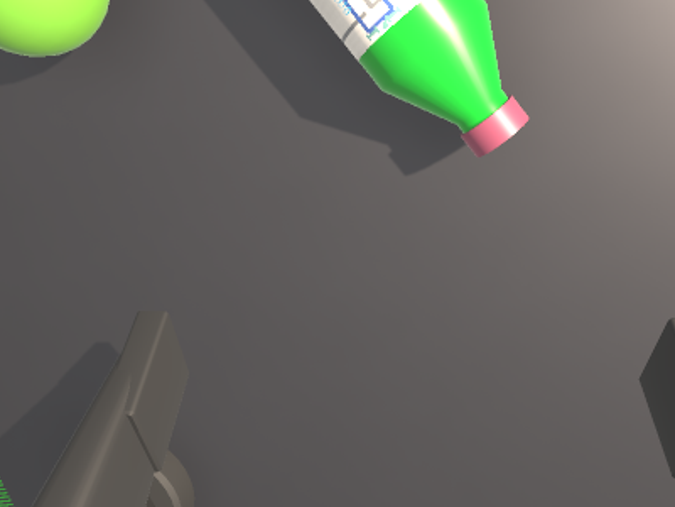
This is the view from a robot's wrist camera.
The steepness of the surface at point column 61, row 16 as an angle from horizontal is 63°.
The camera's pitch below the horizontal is 64°.
